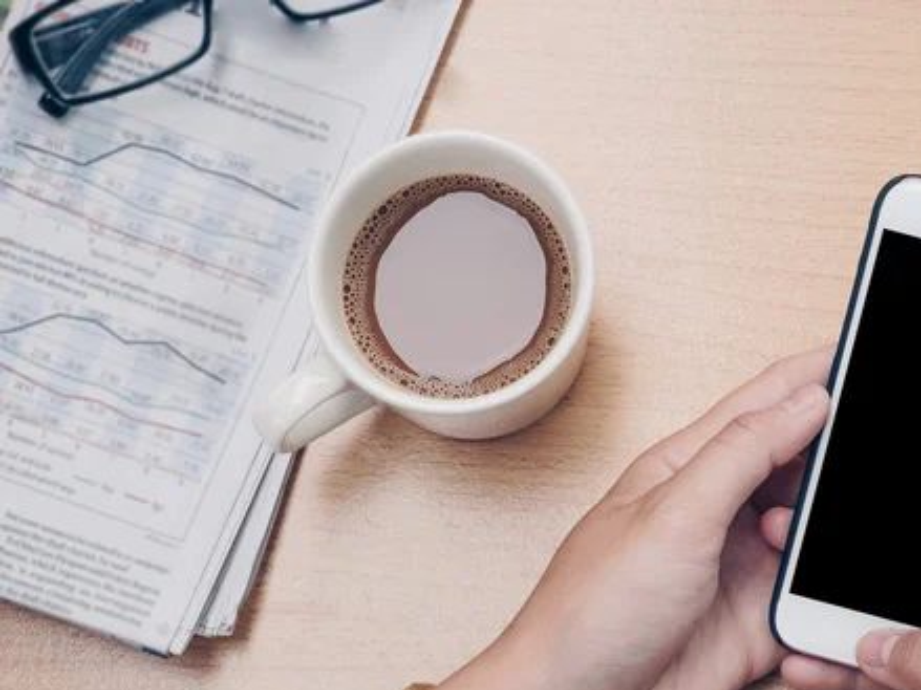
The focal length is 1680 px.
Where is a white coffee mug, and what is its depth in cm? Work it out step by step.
Pixel: (343, 359)
Edges: (301, 447), (540, 162)
Apparent size = √((540 - 301)² + (447 - 162)²) = 372 px
True size ≈ 10.5 cm
Depth = focal length × true size / apparent size = 1680 × 10.5 / 372 = 47.4 cm
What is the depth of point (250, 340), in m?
0.522
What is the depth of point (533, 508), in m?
0.518
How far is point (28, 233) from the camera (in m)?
0.527
